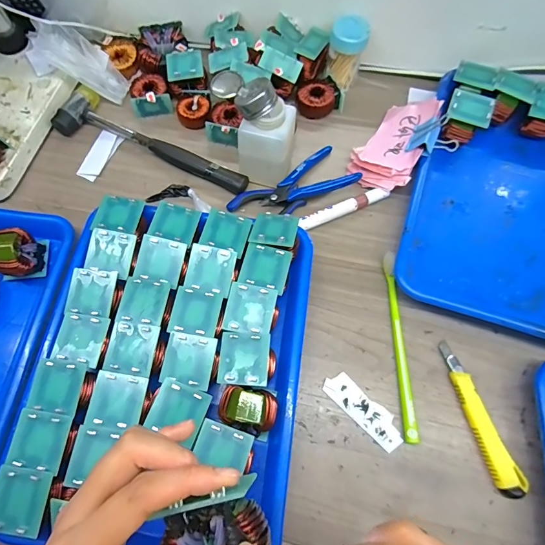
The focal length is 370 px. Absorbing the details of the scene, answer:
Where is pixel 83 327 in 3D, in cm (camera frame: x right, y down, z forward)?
(-17.8, 5.2, 33.3)

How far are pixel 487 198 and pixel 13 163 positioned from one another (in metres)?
0.57

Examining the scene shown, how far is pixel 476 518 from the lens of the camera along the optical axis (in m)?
0.33

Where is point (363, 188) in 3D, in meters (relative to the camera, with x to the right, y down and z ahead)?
(0.107, -0.100, 0.464)

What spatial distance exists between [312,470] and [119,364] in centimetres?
20.2

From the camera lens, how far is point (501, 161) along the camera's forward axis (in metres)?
0.49

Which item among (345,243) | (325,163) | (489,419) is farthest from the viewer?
(325,163)

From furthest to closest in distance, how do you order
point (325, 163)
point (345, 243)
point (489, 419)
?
1. point (325, 163)
2. point (345, 243)
3. point (489, 419)

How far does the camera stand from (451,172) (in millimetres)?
479

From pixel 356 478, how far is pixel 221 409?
0.14 meters

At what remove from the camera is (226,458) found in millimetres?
293

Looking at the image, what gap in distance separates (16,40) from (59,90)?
10.8cm

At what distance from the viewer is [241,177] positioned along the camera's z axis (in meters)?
0.44

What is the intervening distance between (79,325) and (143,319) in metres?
0.06

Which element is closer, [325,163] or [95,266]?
[95,266]

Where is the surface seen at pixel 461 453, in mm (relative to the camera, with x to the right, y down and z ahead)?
(173, 168, 350)

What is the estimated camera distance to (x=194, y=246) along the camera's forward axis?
363 millimetres

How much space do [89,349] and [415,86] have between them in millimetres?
524

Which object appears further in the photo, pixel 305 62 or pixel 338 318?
pixel 305 62

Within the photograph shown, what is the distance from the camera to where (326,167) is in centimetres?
48.5

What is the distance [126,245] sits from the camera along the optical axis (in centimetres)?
36.9

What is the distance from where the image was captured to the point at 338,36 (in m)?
0.47
